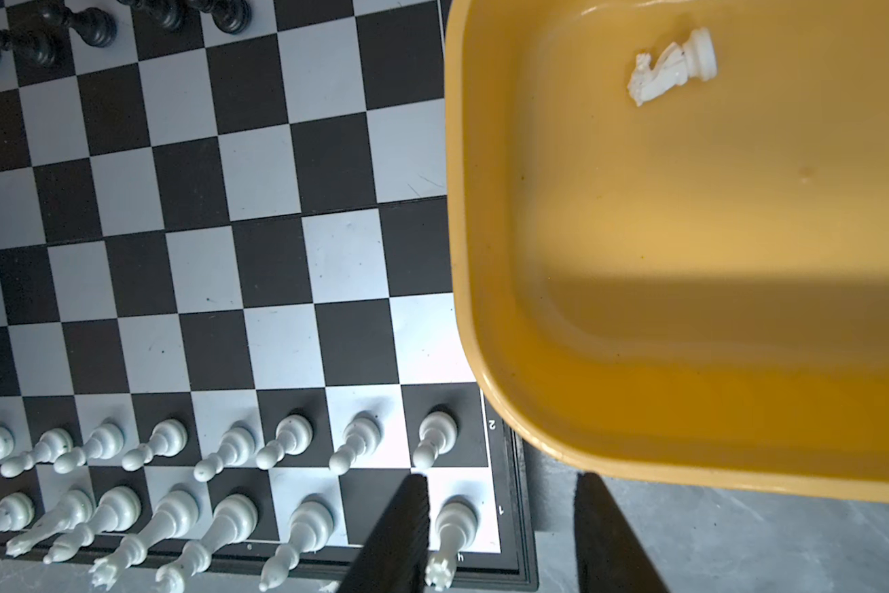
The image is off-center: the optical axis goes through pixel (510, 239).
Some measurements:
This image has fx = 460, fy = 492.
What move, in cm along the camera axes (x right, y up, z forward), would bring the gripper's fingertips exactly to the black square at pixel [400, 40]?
(-3.9, 12.4, 8.8)
